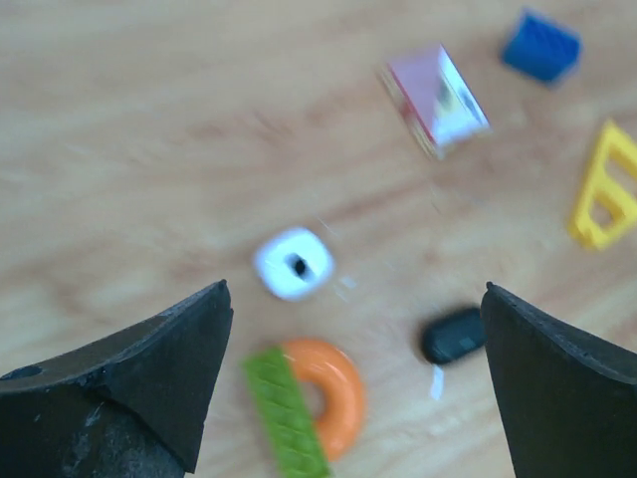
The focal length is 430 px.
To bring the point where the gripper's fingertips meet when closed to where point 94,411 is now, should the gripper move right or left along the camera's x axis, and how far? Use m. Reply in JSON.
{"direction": "left", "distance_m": 0.051}

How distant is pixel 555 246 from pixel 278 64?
308 mm

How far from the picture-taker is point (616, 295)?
0.380 m

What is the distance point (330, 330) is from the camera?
345mm

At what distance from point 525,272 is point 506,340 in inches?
11.40

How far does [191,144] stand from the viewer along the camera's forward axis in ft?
1.211

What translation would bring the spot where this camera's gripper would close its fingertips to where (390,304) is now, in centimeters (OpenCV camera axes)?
(4.7, 3.6, 20.6)

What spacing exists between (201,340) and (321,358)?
0.212 meters

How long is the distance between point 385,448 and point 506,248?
201mm

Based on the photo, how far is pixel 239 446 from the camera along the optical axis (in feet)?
1.040

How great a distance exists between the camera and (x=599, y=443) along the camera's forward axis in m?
0.072

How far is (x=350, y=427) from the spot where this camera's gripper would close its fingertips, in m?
0.205

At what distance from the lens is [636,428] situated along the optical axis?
0.205ft

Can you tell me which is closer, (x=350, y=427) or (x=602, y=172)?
(x=350, y=427)

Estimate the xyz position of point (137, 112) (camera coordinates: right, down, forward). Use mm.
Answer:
(-148, -105, 371)

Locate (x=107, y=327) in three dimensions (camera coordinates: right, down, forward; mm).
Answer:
(-153, 64, 328)

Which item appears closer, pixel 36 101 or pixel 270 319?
pixel 270 319

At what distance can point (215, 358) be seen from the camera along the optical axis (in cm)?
13.7

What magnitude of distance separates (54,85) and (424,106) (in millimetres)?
309

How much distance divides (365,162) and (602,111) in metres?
0.273

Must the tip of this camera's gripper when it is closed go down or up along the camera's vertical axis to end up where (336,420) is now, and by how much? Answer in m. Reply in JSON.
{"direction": "down", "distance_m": 0.115}

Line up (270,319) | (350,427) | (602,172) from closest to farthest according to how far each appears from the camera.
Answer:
(350,427)
(270,319)
(602,172)

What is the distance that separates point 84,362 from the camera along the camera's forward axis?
0.084 m

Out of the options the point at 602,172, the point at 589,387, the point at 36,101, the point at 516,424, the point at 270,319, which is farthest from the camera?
the point at 602,172

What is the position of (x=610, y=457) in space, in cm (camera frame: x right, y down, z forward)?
(5.0, 3.8, 6.9)

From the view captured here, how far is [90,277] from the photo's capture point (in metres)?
0.335

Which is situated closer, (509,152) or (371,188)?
(371,188)
